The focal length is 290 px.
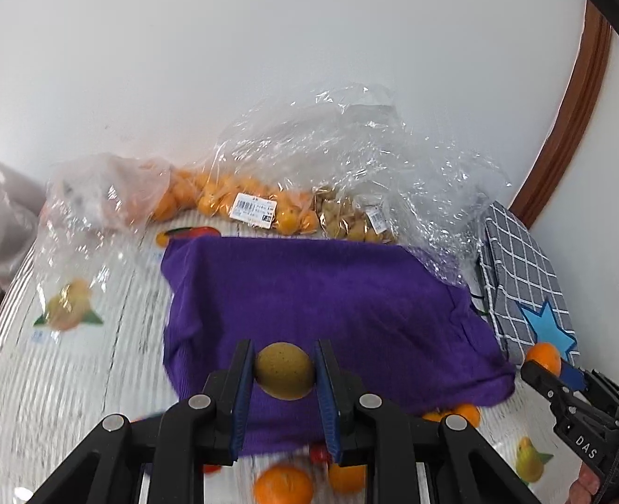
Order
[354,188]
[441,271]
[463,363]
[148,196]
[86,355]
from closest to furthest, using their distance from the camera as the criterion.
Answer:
[86,355]
[463,363]
[148,196]
[441,271]
[354,188]

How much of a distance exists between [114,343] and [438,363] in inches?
13.06

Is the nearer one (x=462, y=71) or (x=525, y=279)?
(x=462, y=71)

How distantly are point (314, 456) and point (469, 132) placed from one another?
565 millimetres

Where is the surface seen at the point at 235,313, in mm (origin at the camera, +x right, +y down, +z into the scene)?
(-72, 60, 269)

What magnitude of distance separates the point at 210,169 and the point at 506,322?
47.3 cm

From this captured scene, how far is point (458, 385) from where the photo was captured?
0.256m

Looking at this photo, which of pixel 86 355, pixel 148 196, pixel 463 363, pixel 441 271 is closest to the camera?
pixel 86 355

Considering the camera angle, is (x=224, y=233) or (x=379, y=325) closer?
(x=379, y=325)

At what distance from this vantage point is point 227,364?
0.743 feet

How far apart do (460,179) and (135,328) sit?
14.72 inches

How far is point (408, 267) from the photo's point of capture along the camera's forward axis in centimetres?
36.4

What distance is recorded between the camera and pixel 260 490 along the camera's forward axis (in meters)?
0.140

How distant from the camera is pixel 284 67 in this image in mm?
341

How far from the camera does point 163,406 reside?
18.5cm

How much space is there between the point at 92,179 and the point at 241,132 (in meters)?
0.212

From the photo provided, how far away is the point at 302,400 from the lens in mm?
219

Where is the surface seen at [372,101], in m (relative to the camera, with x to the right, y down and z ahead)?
(0.101, -0.236, 0.398)

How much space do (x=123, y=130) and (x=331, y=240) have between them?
35.3 cm

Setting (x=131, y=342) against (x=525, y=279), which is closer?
(x=131, y=342)

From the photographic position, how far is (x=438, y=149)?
0.305 meters

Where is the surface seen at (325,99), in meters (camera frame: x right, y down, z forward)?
(0.028, -0.225, 0.380)

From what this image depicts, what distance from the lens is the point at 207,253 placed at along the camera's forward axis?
0.933ft
